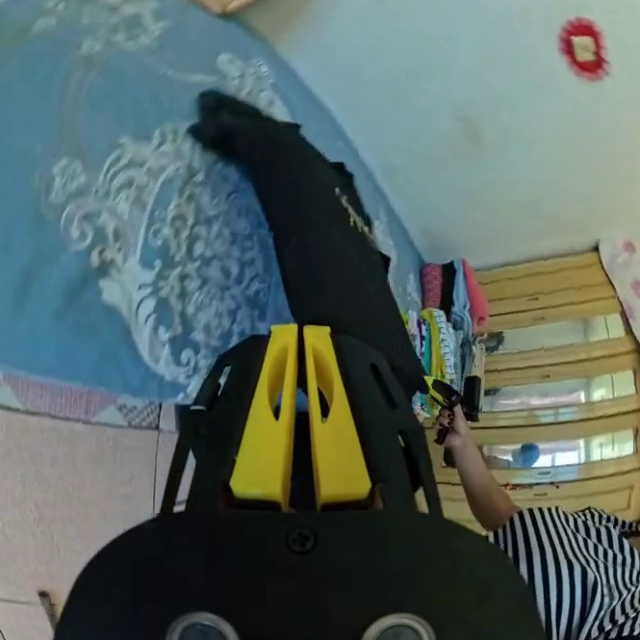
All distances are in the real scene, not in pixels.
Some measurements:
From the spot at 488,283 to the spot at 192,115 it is 2.05 metres.
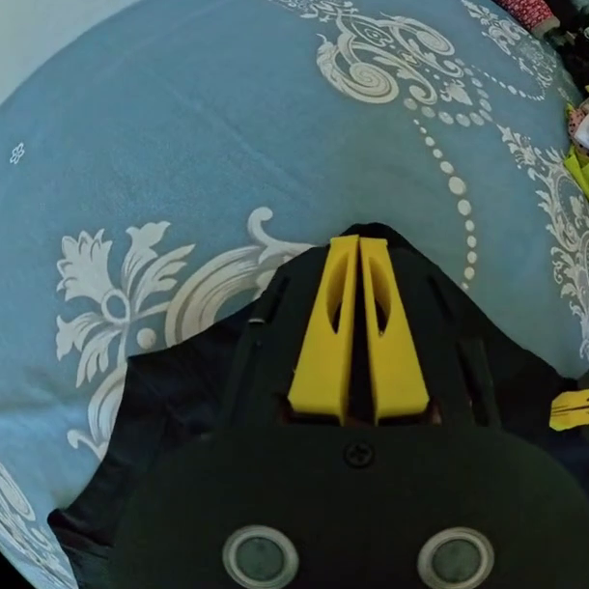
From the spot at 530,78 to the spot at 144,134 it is 0.60 metres.
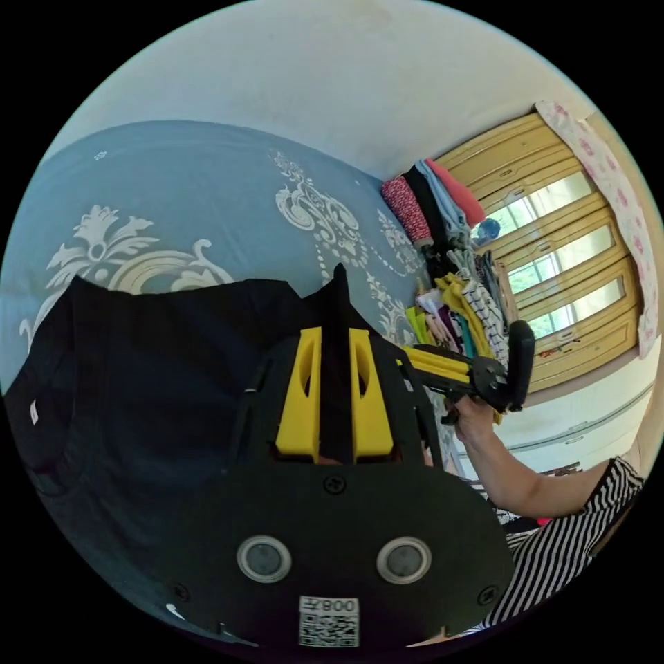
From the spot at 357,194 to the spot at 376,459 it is 0.72 metres.
